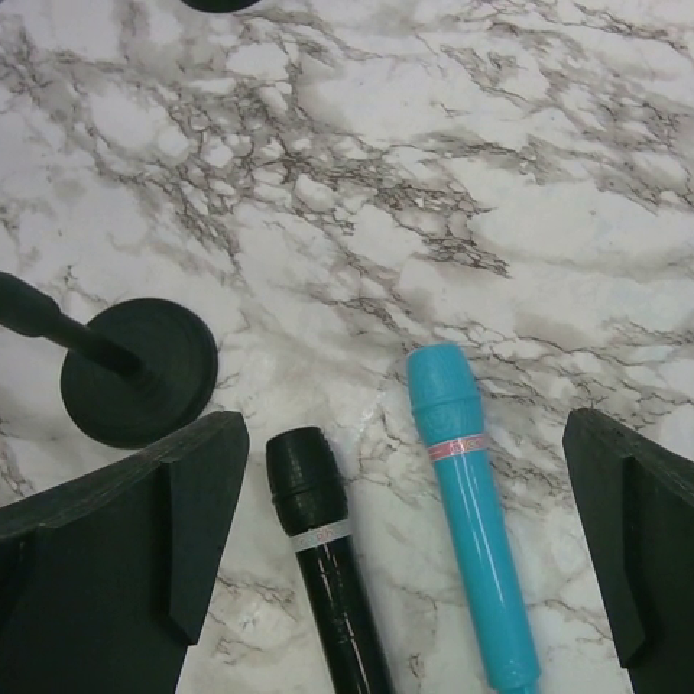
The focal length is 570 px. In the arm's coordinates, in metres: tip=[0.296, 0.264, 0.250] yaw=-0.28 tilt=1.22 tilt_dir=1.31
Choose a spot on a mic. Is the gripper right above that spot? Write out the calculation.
Mic: at (441, 382)
Where the gripper would land: (440, 499)
Error right in the image ~ 0.003 m
Error up in the image ~ 0.068 m
Image right, in the arm's axes = (cos(yaw), sin(yaw)) = (cos(-0.28), sin(-0.28)) = (0.961, -0.276)
Image up, in the arm's axes = (-sin(yaw), cos(yaw)) = (0.276, 0.961)
Move = error right * image right + error up * image up = 0.003 * (0.961, -0.276) + 0.068 * (0.276, 0.961) = (0.022, 0.065) m
Goal = tip + move = (0.296, 0.264) + (0.022, 0.065) = (0.318, 0.329) m
Length of the move = sqrt(0.022**2 + 0.065**2) = 0.069 m
Lined up (within 0.02 m)? 0.069 >= 0.02, so no
